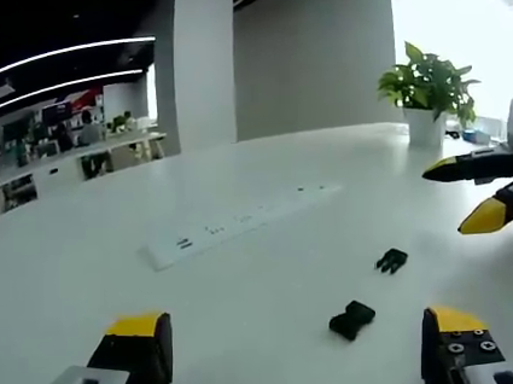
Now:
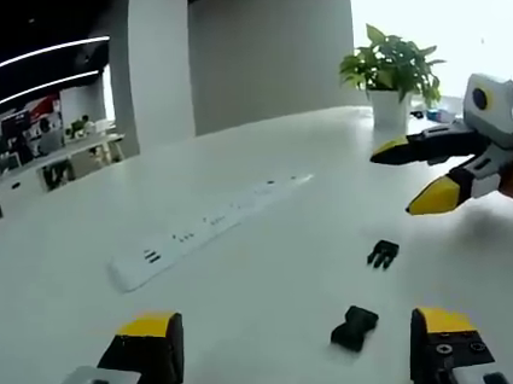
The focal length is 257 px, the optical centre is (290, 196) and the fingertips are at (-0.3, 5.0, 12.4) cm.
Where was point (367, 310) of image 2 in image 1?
[368, 307]
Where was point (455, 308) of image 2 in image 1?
[469, 310]
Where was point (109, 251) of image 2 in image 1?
[140, 238]
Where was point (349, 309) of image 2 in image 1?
[351, 303]
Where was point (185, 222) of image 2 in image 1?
[216, 218]
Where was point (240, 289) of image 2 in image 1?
[259, 279]
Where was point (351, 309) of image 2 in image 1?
[353, 304]
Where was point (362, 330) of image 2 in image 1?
[360, 323]
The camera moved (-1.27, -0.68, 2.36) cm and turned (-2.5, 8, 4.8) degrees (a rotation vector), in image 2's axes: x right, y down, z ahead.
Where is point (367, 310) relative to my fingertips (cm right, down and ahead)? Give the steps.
In image 1: (368, 307)
Lens distortion: large, but it mostly cancels out here
Without the rotation = (368, 307) rotated by (2.5, -8, -4.8) degrees = (337, 285)
Shift in x = 337 - 367 = -30 px
Pixels from centre = 337 - 290 = 47 px
Depth = (focal length × move right - pixels from centre × move ahead) / shift = (257 × (-1.27) - 47 × 2.36) / (-30) = (-326.39 - 110.92) / (-30) = -437.31 / (-30) = 14.6 cm
Right of the camera ≈ 4.9 cm
Down from the camera ≈ 7.2 cm
From the fingertips = (right, down, depth) - fingertips = (4.9, 7.2, 14.6) - (-0.3, 5.0, 12.4) = (5.2, 2.2, 2.2) cm
Between the fingers? no
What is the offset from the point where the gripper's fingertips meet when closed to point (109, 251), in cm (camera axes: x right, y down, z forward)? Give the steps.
In image 1: (140, 238)
Lens distortion: too large to triangulate
Depth by eye ≈ 23.0 cm
Right of the camera ≈ -20.3 cm
Down from the camera ≈ 6.1 cm
From the fingertips = (right, down, depth) - fingertips = (-20.3, 6.1, 23.0) - (-0.3, 5.0, 12.4) = (-20.0, 1.1, 10.6) cm
Between the fingers? no
